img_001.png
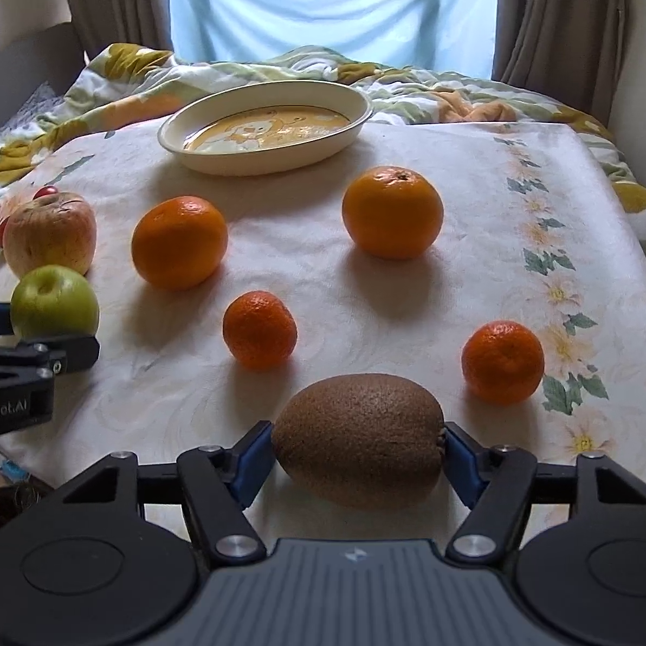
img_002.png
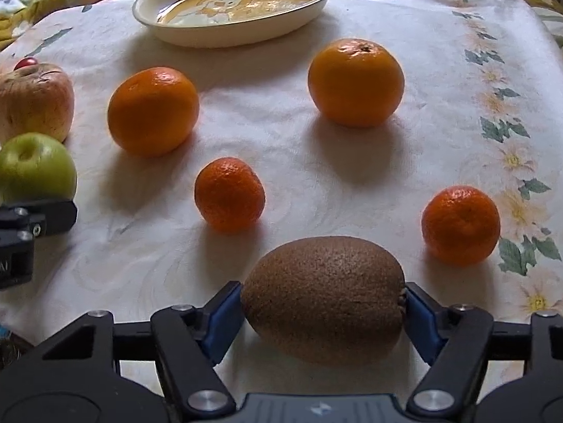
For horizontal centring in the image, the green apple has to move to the right.
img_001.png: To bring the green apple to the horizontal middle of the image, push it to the right.
